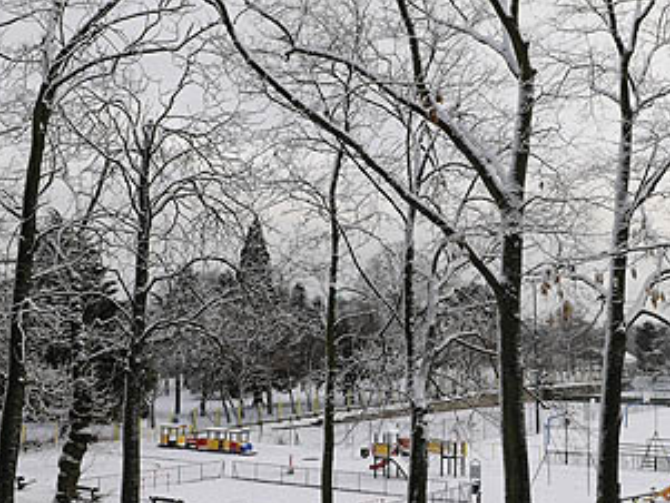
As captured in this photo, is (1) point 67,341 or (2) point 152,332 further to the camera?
(1) point 67,341

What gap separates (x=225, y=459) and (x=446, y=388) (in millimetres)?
23879

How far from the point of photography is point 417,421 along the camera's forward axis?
1544cm

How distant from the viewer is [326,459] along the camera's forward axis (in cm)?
1830

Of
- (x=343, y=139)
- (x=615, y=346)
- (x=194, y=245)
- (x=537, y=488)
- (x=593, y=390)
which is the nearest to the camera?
(x=343, y=139)

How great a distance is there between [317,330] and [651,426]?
147 ft

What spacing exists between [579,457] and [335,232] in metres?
26.9

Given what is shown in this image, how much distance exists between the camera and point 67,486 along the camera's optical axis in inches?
861

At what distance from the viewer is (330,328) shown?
59.6 feet

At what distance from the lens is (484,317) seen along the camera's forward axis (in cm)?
1841

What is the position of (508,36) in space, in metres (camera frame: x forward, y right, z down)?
(12.55, 2.59, -3.18)

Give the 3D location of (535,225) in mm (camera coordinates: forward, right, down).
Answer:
(11161, 2689, -350)

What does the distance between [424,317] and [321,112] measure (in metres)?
5.35

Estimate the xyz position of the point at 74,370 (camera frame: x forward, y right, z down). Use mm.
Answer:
(20898, -6055, 2845)

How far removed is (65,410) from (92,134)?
800 centimetres

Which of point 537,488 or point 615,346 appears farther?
point 537,488

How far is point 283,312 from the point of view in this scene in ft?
58.4

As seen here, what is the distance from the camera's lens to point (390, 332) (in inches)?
821

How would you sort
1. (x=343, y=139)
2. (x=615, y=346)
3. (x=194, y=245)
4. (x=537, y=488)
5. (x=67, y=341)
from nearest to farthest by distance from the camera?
(x=343, y=139)
(x=615, y=346)
(x=194, y=245)
(x=67, y=341)
(x=537, y=488)

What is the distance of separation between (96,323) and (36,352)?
3240mm

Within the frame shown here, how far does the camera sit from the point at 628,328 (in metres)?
13.7

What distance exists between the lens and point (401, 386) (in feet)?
57.5
